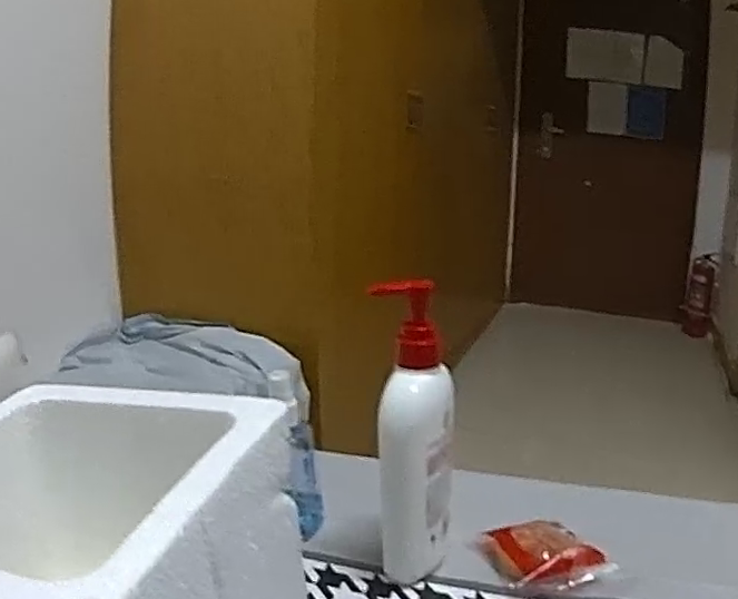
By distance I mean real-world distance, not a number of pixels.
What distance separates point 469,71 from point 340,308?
1463 millimetres

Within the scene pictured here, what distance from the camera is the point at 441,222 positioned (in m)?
2.517

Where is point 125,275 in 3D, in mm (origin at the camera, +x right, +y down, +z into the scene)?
(-653, -83, 1756)

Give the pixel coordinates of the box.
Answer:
(60, 567)

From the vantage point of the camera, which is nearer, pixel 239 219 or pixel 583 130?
pixel 239 219

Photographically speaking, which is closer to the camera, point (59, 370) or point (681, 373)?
point (59, 370)

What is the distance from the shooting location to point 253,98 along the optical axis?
150.0cm

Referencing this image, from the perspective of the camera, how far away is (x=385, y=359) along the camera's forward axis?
81.27 inches

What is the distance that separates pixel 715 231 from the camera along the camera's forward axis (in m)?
3.459

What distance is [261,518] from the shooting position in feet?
0.958

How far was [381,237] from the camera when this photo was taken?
194.7 cm

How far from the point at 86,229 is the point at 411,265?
105.5 cm

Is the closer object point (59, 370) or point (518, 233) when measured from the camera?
point (59, 370)

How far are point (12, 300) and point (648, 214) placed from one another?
324.3 centimetres

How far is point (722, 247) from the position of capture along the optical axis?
10.906 ft

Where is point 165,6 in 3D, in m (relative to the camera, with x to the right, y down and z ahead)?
(-0.510, -0.734, 1.523)

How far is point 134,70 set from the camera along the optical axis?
159.7 centimetres

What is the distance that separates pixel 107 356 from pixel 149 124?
0.576 m
